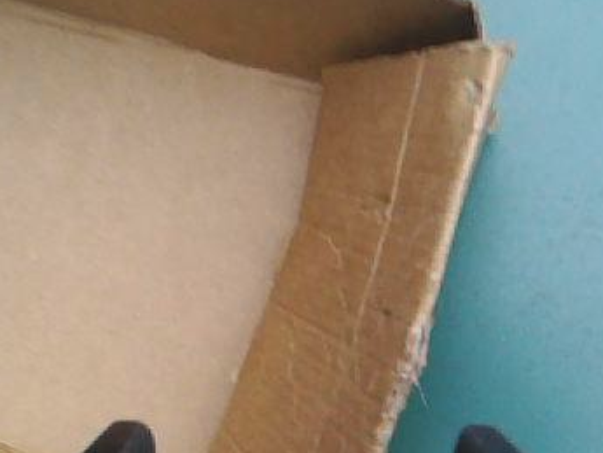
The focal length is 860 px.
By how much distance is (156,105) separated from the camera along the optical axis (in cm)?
33.9

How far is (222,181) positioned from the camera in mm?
330

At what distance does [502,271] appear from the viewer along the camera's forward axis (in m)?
0.311

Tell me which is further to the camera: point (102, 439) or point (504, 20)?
point (504, 20)

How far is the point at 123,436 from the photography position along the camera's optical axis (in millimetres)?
111

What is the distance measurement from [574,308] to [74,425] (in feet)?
0.624

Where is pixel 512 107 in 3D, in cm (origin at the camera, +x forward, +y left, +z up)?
(31.7, -7.7, 4.3)

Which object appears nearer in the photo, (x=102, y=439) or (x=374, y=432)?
(x=102, y=439)

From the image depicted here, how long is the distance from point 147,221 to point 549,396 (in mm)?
162

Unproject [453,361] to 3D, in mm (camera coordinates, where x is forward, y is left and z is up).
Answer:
(310, -55, -49)

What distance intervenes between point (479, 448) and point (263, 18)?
200 mm

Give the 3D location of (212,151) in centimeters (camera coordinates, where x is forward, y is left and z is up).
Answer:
(33.2, 3.4, 2.9)

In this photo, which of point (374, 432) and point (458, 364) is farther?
point (458, 364)

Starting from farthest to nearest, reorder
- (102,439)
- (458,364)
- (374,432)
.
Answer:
1. (458,364)
2. (374,432)
3. (102,439)

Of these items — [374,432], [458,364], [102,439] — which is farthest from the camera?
[458,364]

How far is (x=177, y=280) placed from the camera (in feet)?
1.077

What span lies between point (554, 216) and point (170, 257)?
14.3 centimetres

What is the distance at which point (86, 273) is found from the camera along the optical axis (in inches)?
13.20

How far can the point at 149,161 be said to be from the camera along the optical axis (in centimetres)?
33.6

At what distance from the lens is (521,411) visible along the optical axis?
303 mm

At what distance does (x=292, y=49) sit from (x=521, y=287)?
0.382ft

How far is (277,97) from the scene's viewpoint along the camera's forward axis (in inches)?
13.01

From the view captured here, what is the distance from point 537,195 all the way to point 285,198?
0.091 metres
